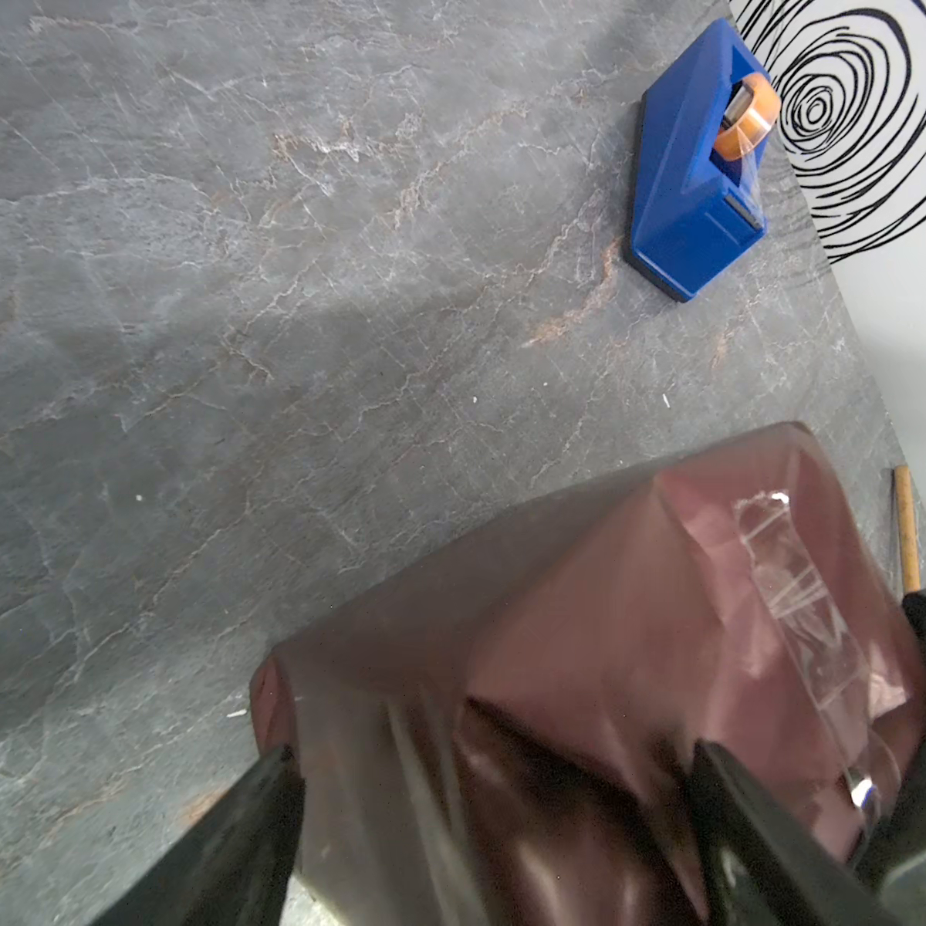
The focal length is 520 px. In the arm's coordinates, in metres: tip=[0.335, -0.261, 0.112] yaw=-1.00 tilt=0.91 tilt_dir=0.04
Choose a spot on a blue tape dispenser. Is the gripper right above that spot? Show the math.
Blue tape dispenser: pixel (694, 176)
Where the gripper would land: (496, 761)
Error right in the image ≈ 0.179 m
Error up in the image ≈ 0.263 m
Image right, in the arm's axes = (cos(yaw), sin(yaw)) = (cos(-1.00), sin(-1.00)) = (0.540, -0.841)
Image up, in the arm's axes = (-sin(yaw), cos(yaw)) = (0.841, 0.540)
Move = error right × image right + error up × image up = 0.179 × (0.540, -0.841) + 0.263 × (0.841, 0.540) = (0.318, -0.009) m
Goal = tip + move = (0.335, -0.261) + (0.318, -0.009) = (0.653, -0.270) m
Distance to move = √(0.318² + (-0.009)²) = 0.318 m
Lined up (within 0.02 m)? 0.318 ≥ 0.02, so no
